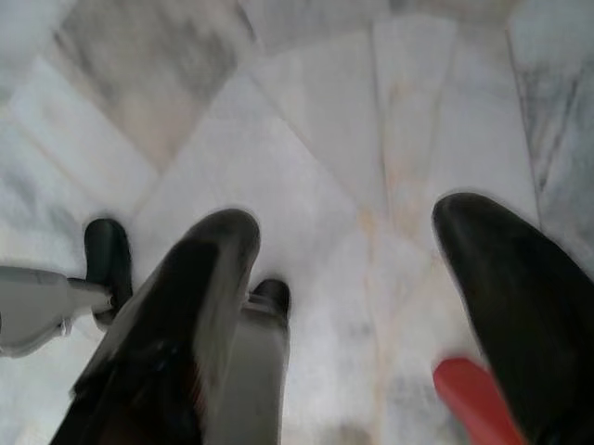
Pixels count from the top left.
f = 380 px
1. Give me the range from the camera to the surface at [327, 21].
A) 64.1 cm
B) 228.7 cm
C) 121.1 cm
A)
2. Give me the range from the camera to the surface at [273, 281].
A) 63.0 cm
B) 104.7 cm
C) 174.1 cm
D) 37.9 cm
A)
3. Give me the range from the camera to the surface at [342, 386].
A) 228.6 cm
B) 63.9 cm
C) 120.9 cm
B)
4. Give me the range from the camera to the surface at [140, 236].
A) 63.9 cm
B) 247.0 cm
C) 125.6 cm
A)
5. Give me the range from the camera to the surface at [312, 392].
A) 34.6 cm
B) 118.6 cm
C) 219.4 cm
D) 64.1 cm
D)
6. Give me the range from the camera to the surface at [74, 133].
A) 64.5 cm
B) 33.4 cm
A)
